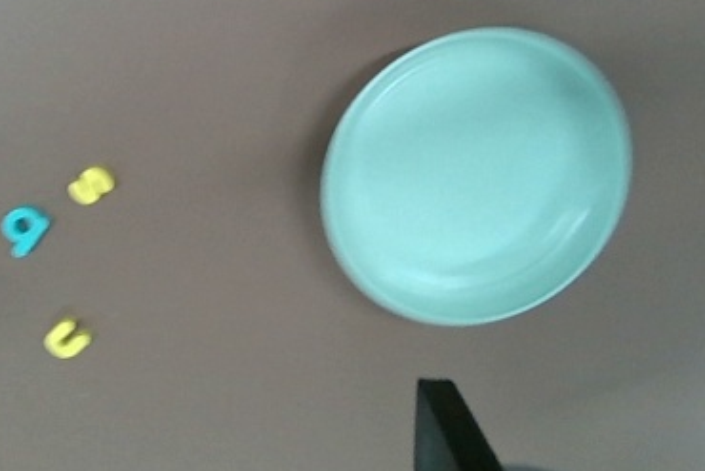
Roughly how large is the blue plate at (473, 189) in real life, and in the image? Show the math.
Actual size: about 19.9 cm
Edges: (322, 176), (627, 176)
Size in the image = 627 - 322 = 305 px
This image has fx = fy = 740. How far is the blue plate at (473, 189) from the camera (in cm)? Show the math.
Depth = focal length * actual size / size in the image = 740 * 19.9 / 305 = 48.3 cm
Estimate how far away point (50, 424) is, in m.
0.53
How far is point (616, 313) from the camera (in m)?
0.53
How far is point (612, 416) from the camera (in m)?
0.55
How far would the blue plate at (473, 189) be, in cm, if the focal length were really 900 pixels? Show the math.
Depth = focal length * actual size / size in the image = 900 * 19.9 / 305 = 58.7 cm
